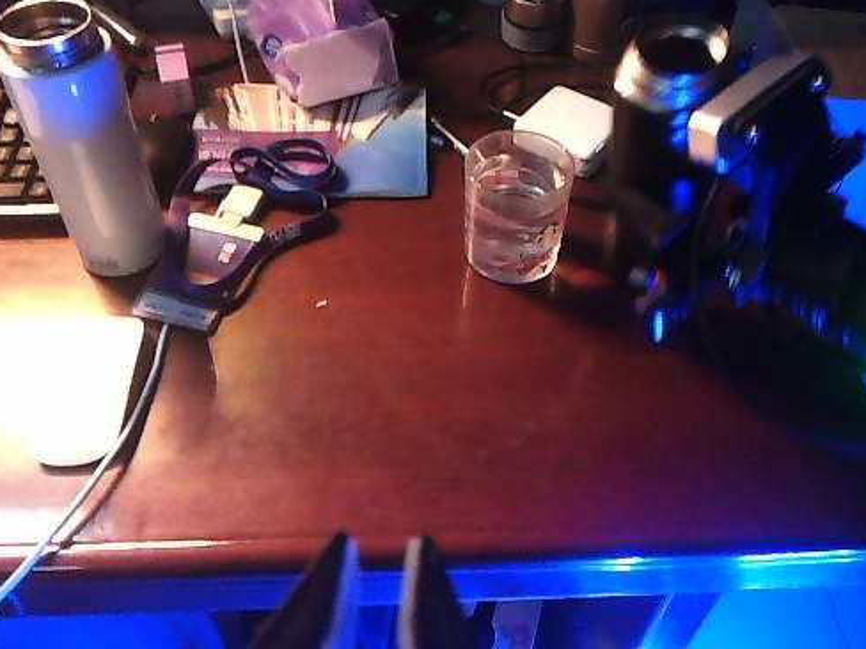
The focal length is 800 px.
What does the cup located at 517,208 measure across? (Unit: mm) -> 73 millimetres
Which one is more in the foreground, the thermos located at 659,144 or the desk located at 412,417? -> The thermos
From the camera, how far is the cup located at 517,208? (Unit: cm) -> 56.2 centimetres
